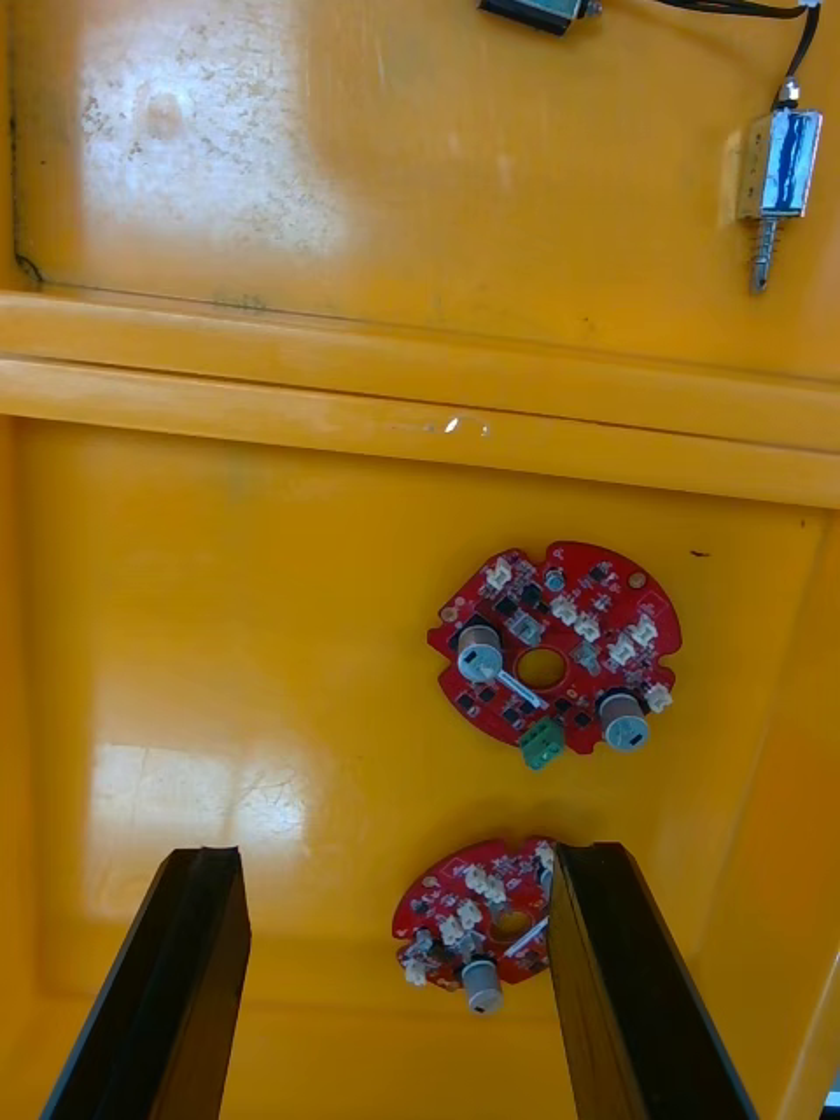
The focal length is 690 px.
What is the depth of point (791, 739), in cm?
27.1
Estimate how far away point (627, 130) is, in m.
0.222
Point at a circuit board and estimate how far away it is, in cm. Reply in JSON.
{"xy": [604, 620], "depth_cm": 25.6}
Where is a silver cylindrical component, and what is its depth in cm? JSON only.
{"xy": [482, 986], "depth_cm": 29.6}
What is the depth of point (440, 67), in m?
0.215
